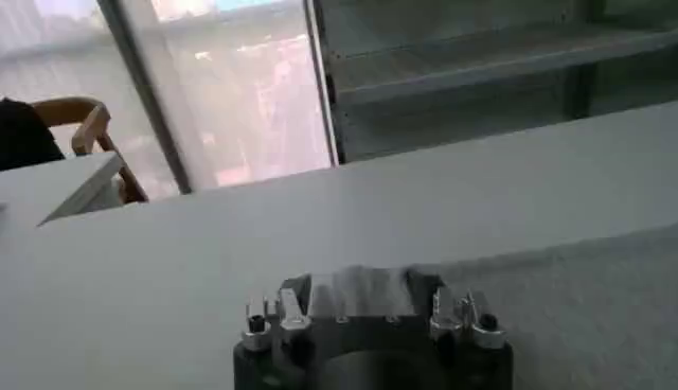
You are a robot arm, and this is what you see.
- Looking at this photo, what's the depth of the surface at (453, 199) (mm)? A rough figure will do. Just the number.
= 285
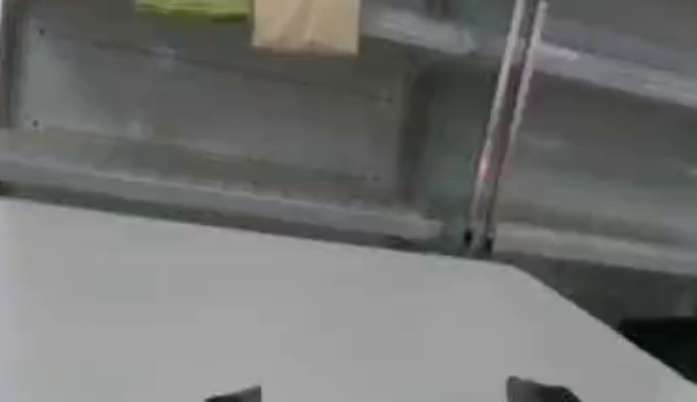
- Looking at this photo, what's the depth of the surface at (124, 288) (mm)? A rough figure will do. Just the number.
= 424
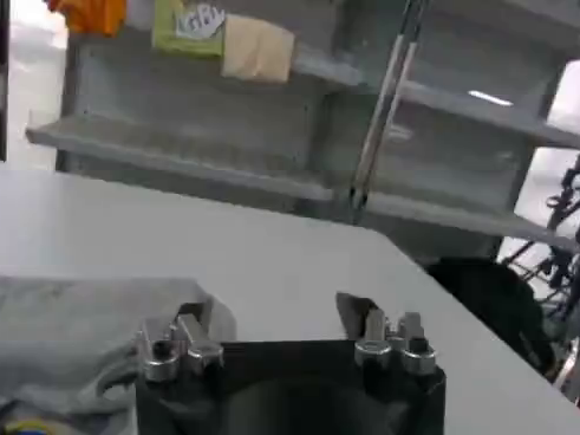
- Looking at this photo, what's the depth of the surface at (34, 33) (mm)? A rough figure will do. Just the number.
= 1451
